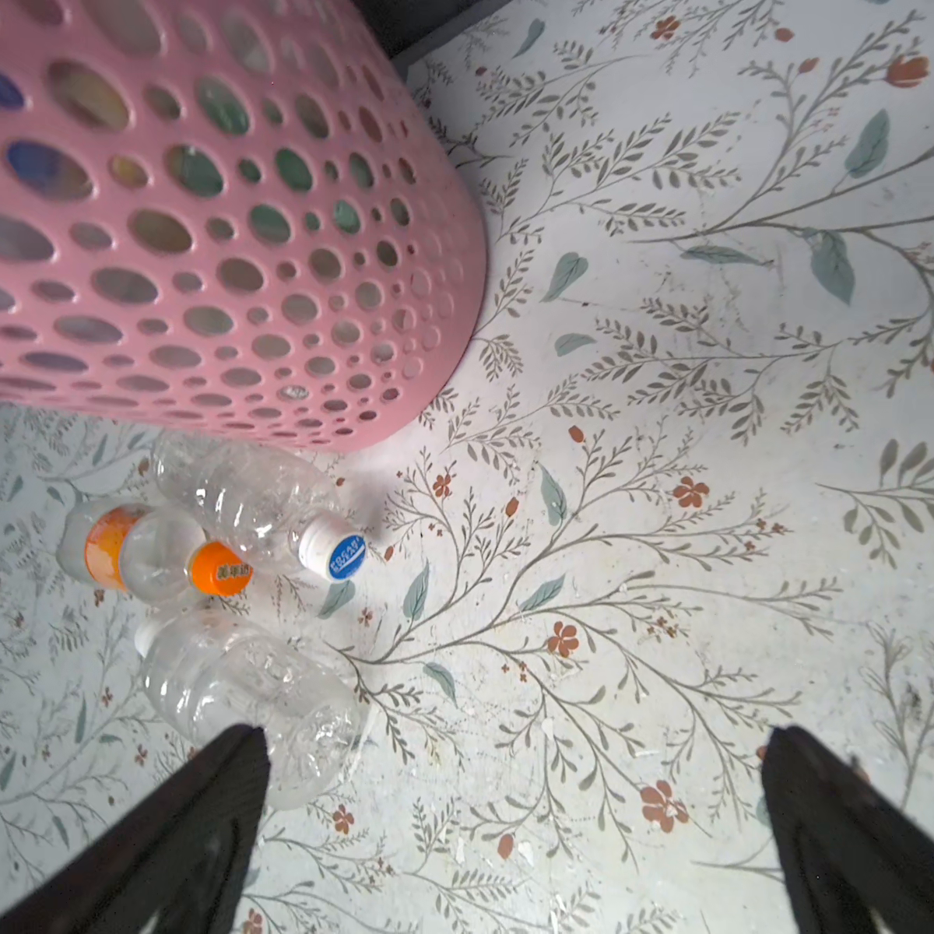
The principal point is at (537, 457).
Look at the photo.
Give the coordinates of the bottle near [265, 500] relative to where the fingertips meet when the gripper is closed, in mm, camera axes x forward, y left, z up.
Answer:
(190, 134, 28)
